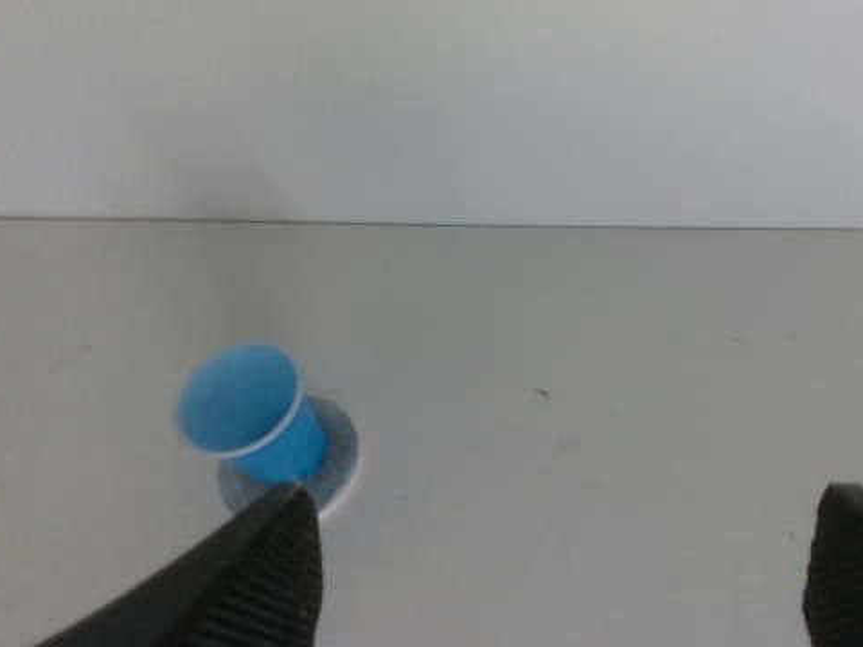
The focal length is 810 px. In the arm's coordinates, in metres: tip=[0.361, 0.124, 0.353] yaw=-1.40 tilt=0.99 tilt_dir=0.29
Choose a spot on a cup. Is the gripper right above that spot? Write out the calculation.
Cup: pixel (256, 414)
Spot straight below the gripper: below the image
Offset right in the image: about -0.211 m
Offset up in the image: about 0.189 m
Image right, in the arm's axes = (cos(yaw), sin(yaw)) = (cos(-1.40), sin(-1.40)) = (0.170, -0.985)
Image up, in the arm's axes = (-sin(yaw), cos(yaw)) = (0.985, 0.170)
Move = offset right * image right + offset up * image up = -0.211 * (0.170, -0.985) + 0.189 * (0.985, 0.170) = (0.150, 0.240) m
New position = tip + move = (0.361, 0.124) + (0.150, 0.240) = (0.511, 0.364) m
Distance to move = sqrt(0.150^2 + 0.240^2) = 0.283 m
Lined up (within 0.02 m)? 0.283 >= 0.02, so no
